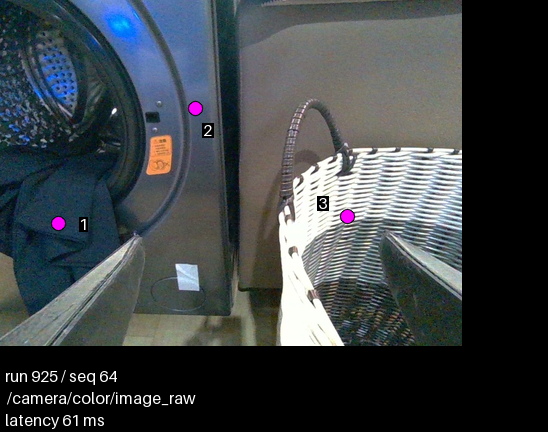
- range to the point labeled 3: 42.2cm
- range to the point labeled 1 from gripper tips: 44.1cm
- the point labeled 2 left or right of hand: Left
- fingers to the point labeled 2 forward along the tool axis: 29.1cm
